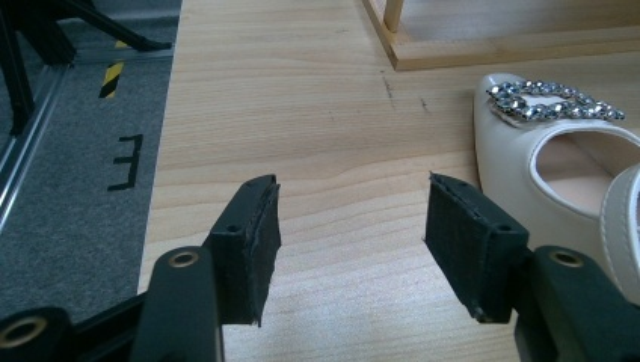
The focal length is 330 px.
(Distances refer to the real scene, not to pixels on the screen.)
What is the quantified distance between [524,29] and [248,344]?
1.006ft

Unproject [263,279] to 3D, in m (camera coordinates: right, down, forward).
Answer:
(-0.014, 0.025, 0.082)

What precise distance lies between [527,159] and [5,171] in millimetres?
1301

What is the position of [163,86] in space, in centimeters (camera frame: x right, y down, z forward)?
(-56.2, -34.0, 117.2)

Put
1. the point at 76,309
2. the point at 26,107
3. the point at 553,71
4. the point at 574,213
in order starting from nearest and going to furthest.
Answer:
the point at 574,213
the point at 553,71
the point at 76,309
the point at 26,107

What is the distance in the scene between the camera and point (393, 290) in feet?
0.484

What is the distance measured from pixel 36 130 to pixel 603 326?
1392mm

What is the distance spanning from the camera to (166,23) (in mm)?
1356

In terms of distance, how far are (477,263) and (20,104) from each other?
4.575 feet

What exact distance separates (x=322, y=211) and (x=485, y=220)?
0.103 meters

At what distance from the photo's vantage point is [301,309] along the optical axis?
0.466 ft

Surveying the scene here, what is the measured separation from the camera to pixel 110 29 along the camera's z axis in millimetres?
1183

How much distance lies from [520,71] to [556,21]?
0.081 m

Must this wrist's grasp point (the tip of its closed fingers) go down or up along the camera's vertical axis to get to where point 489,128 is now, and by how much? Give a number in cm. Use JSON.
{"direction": "up", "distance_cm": 3.4}

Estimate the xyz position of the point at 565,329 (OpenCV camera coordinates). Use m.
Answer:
(0.039, 0.024, 0.052)

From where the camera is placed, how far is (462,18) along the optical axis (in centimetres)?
27.4

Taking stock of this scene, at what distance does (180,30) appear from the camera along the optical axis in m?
0.264

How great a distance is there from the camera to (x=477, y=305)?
0.075 m

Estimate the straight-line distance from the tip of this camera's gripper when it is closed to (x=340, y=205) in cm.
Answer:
5.9

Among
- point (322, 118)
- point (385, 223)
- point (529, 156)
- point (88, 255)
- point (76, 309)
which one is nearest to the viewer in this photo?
point (529, 156)

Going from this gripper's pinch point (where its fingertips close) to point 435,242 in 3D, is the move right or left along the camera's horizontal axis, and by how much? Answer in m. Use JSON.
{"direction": "right", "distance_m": 0.025}

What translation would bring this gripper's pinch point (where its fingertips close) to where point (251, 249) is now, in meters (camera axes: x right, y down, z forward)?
(-0.025, 0.008, -0.041)

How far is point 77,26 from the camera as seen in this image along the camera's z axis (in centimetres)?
136.5

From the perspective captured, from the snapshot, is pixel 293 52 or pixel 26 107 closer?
pixel 293 52

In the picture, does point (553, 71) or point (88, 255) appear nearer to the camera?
point (553, 71)

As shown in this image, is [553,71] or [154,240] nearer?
[154,240]

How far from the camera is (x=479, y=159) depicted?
0.177 m
